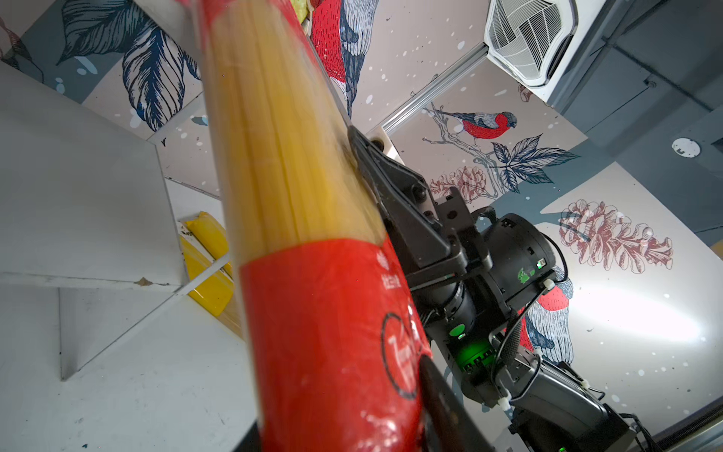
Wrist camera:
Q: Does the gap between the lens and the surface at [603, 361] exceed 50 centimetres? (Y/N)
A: Y.
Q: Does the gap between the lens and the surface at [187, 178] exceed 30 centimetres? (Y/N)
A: Y.
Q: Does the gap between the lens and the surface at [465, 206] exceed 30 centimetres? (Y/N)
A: N.
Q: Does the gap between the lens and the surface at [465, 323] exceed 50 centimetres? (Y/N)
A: N.
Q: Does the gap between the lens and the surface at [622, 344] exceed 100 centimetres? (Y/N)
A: N.
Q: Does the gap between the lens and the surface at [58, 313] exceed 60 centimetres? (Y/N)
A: N.
